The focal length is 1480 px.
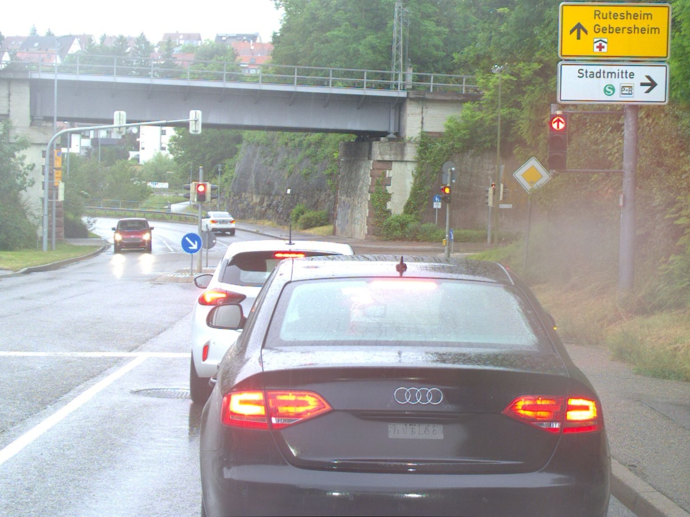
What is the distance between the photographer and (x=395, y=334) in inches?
227

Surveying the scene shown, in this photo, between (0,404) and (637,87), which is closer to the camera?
(0,404)

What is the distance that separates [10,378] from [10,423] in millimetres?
3715

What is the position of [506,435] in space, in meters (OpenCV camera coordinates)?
(0.63, 0.68, 5.74)

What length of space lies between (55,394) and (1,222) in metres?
52.1

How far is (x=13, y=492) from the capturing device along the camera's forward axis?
8425 millimetres

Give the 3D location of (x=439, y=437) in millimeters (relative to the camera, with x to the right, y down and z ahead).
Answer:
(364, 685, 5686)

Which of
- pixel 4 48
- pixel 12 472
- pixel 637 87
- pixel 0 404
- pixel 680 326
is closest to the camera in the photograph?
pixel 12 472

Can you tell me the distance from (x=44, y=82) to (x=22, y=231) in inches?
524

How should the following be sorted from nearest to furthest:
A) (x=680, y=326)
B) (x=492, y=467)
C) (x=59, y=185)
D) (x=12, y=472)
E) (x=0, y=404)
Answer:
(x=492, y=467), (x=12, y=472), (x=0, y=404), (x=680, y=326), (x=59, y=185)

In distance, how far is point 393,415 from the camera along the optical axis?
18.6ft

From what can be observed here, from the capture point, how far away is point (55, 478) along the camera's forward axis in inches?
352

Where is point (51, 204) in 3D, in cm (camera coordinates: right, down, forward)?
(-1526, -280, 7686)

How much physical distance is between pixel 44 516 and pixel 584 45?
15031 millimetres

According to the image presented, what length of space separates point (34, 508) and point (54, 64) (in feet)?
231

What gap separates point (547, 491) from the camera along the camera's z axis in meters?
5.66

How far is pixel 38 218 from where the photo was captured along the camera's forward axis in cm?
6693

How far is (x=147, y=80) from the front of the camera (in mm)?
77235

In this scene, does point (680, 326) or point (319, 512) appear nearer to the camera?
point (319, 512)

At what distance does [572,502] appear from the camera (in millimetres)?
5680

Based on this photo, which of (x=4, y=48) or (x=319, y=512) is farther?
(x=4, y=48)

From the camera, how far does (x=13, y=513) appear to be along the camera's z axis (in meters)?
7.86

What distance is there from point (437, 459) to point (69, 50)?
66.2 m
